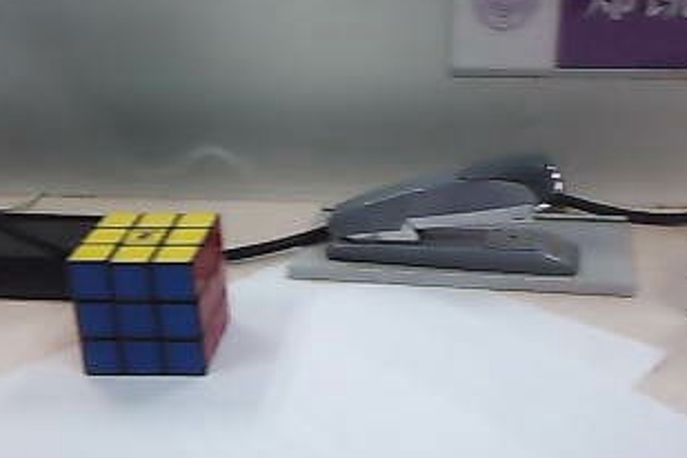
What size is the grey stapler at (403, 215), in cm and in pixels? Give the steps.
Real size: about 10.9 cm
Edge pixels: (330, 215), (536, 215)
Size in pixels = 536 - 330 = 206 px
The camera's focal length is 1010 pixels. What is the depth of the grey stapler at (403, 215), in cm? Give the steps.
Distance from the camera = focal length * real size / size in pixels = 1010 * 10.9 / 206 = 53.4 cm
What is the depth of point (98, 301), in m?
0.45
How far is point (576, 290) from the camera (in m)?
0.52
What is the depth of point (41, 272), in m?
0.55
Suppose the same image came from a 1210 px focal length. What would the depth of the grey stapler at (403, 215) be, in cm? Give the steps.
Distance from the camera = focal length * real size / size in pixels = 1210 * 10.9 / 206 = 64.0 cm
